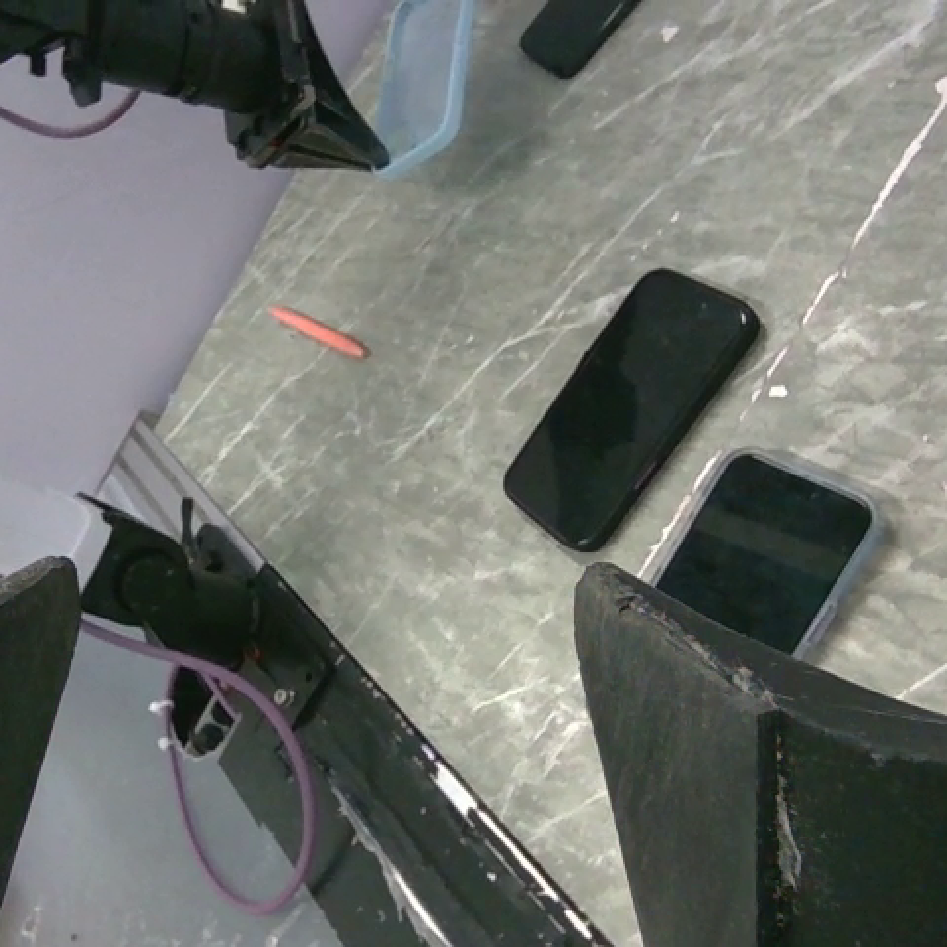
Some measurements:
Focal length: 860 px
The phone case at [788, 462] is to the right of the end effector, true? Yes.
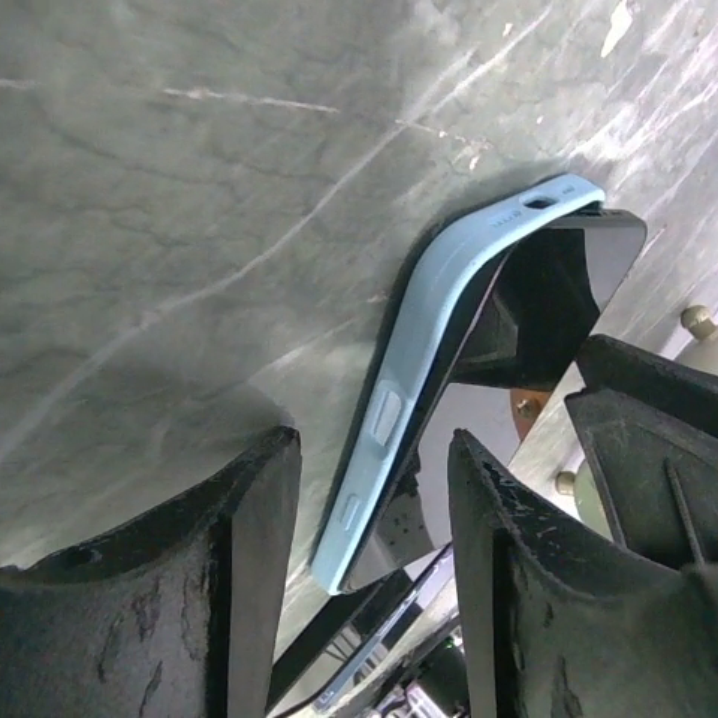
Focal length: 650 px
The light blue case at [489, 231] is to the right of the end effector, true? Yes.
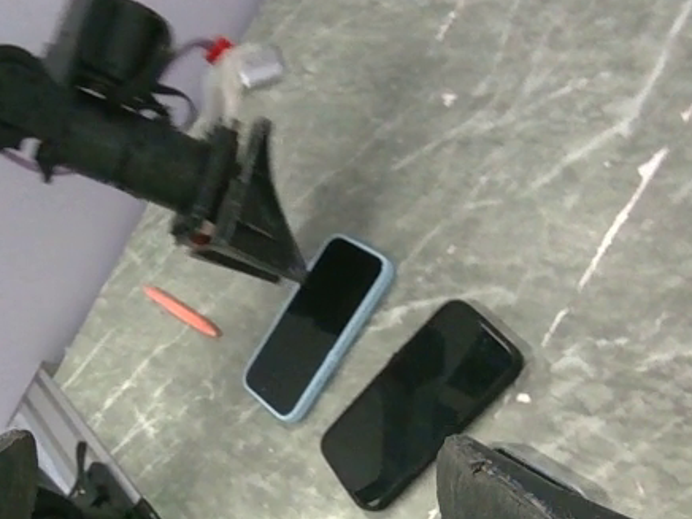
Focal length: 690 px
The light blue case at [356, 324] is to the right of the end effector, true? Yes.
